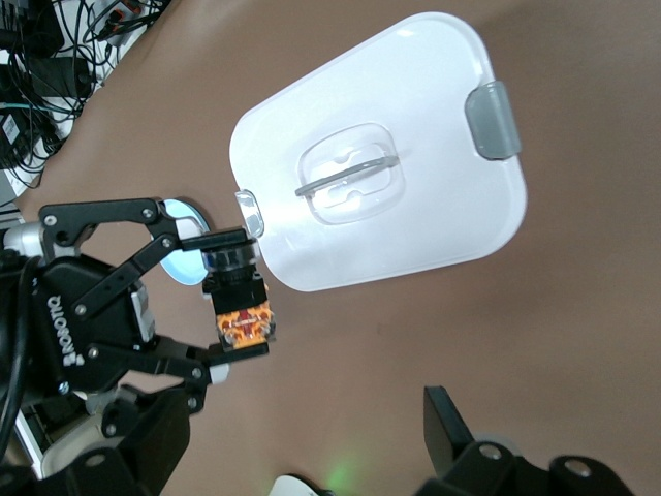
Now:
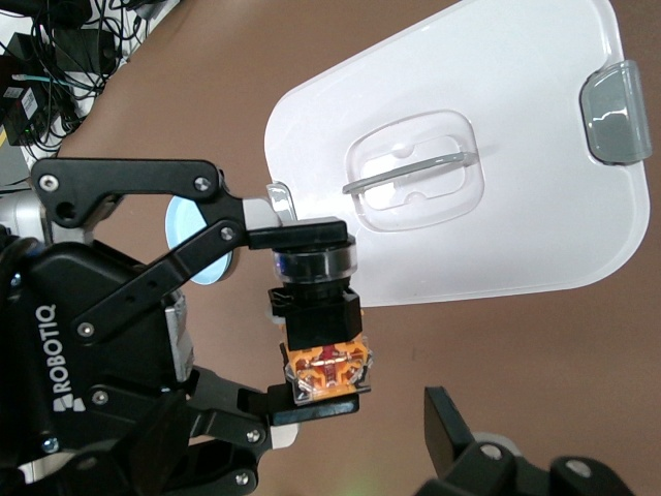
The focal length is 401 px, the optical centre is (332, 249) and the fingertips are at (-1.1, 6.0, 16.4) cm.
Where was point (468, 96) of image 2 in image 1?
[385, 111]
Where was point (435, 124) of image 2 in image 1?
[364, 134]
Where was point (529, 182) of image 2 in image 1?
[437, 177]
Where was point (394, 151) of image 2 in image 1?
[334, 158]
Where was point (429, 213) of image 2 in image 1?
[366, 207]
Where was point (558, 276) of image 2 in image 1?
[464, 250]
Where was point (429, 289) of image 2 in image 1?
[372, 269]
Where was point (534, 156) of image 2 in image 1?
[438, 156]
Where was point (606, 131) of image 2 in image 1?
[486, 135]
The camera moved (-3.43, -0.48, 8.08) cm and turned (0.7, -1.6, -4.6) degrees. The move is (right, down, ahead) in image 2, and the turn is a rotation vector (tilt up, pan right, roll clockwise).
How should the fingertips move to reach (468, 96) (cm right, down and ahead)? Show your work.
Match in image 1: (385, 111)
Lens distortion: small
With the camera's turn undone = (385, 111) rotated by (-0.7, 1.6, 4.6) degrees = (407, 121)
Disparity in x = 407 - 468 = -61 px
Pixels from centre = 407 - 332 = 75 px
Depth = (focal length * move right - pixels from centre * move ahead) / disparity = (401 * (-3.43) - 75 * 8.08) / (-61) = (-1375.43 - 606) / (-61) = -1981.43 / (-61) = 32.5 cm
Right of the camera = (x - centre x) * depth / focal length = (468 - 332) * 32.5 / 401 = 11.0 cm
Down from the camera = (y - centre y) * depth / focal length = (96 - 249) * 32.5 / 401 = -12.4 cm
Offset = (right, down, depth) - fingertips = (11.0, -12.4, 32.5) - (-1.1, 6.0, 16.4) = (12.1, -18.4, 16.1) cm
Between the fingers? no
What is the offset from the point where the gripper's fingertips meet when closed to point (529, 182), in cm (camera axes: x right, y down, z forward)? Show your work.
Match in image 1: (437, 177)
Lens distortion: small
With the camera's turn undone = (437, 177) rotated by (-0.7, 1.6, 4.6) degrees = (454, 191)
Disparity in x = 454 - 529 = -75 px
Pixels from centre = 454 - 332 = 122 px
Depth = (focal length * move right - pixels from centre * move ahead) / disparity = (401 * (-3.43) - 122 * 8.08) / (-75) = (-1375.43 - 985.76) / (-75) = -2361.19 / (-75) = 31.5 cm
Right of the camera = (x - centre x) * depth / focal length = (529 - 332) * 31.5 / 401 = 15.5 cm
Down from the camera = (y - centre y) * depth / focal length = (182 - 249) * 31.5 / 401 = -5.3 cm
Offset = (right, down, depth) - fingertips = (15.5, -5.3, 31.5) - (-1.1, 6.0, 16.4) = (16.6, -11.3, 15.1) cm
Between the fingers? no
